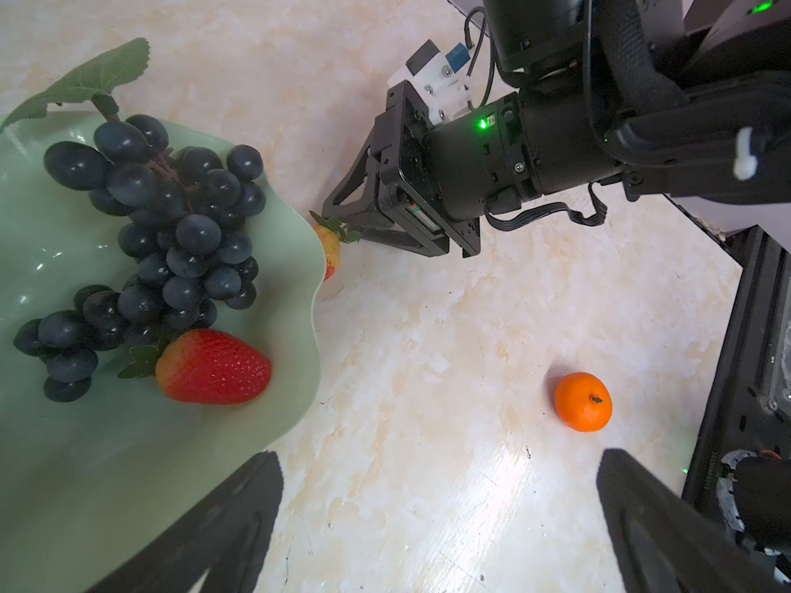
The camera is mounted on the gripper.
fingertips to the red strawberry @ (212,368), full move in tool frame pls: left 0.124 m; down 0.038 m; forward 0.088 m
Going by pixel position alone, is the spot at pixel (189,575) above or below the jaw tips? below
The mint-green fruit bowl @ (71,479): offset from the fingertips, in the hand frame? left 0.197 m; down 0.086 m; forward 0.060 m
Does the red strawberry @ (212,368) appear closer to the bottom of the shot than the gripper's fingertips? no
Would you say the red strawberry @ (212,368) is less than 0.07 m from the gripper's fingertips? no
